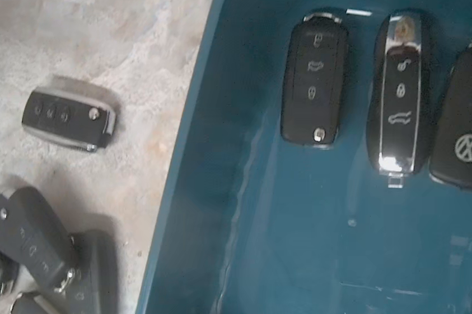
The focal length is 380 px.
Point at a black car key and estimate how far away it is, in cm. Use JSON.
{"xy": [314, 74], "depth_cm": 20.6}
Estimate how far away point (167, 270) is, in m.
0.190
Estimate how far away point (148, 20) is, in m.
0.266
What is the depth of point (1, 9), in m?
0.308
